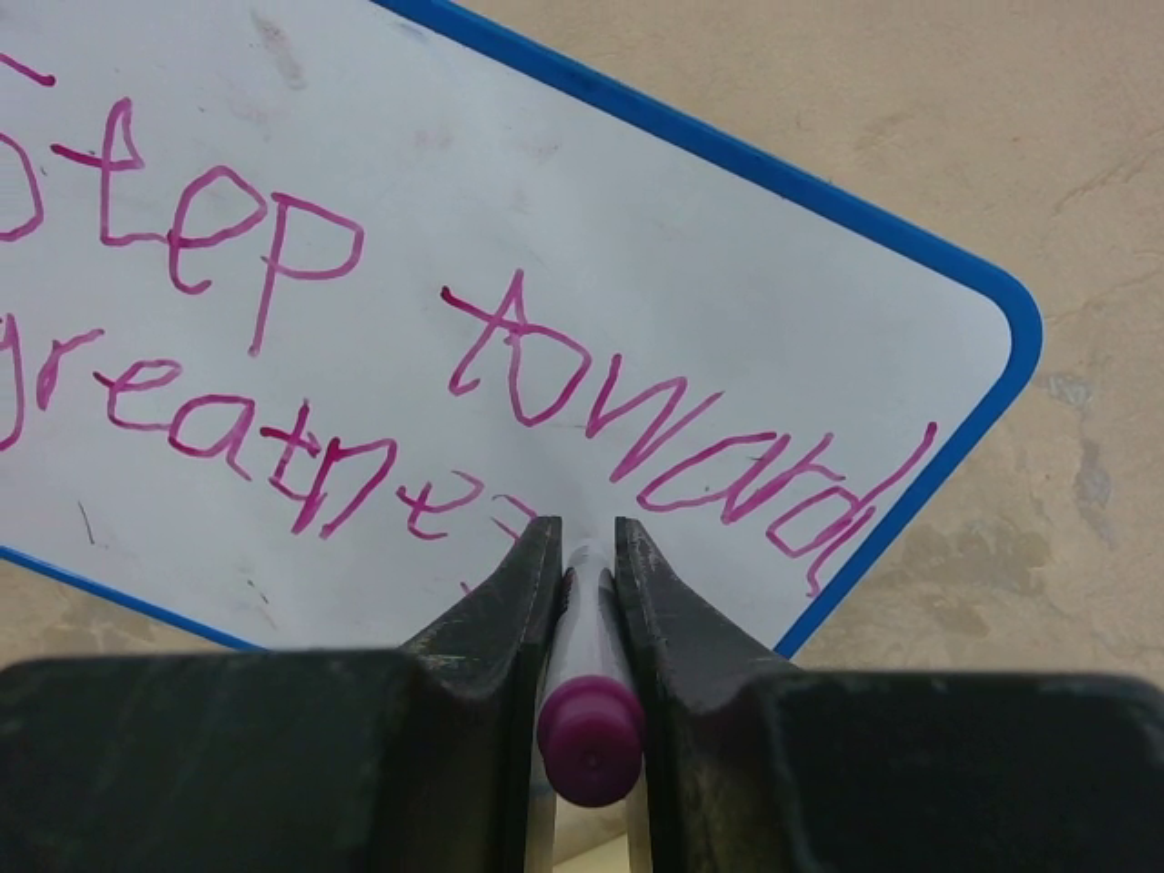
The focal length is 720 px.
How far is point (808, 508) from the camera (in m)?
0.181
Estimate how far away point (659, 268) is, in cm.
15.5
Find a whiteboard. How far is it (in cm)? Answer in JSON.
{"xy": [370, 286], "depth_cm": 16.9}
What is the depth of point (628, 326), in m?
0.163
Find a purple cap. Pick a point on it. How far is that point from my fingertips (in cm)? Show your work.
Where the fingertips would meet: at (589, 533), depth ≈ 14.9 cm
Purple cap: at (592, 722), depth ≈ 7.8 cm
Ahead = object depth − fingertip depth = 7.8 − 14.9 = -7.1 cm
Right of the fingertips ≈ 0.1 cm
Down from the fingertips ≈ 1.2 cm
Total distance = √(ahead² + right² + down²) = √((-7.1)² + 0.1² + 1.2²) = 7.2 cm
